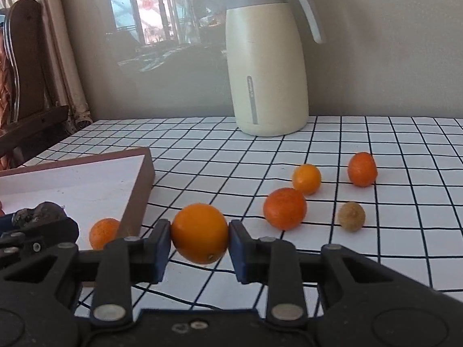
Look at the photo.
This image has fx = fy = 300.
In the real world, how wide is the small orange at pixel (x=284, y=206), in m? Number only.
0.040
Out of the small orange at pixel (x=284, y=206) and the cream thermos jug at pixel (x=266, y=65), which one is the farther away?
cream thermos jug
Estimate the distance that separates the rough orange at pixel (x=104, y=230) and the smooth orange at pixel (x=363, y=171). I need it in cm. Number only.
27.3
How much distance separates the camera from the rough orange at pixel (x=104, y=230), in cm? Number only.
27.0
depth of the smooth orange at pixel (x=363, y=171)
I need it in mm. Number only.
295
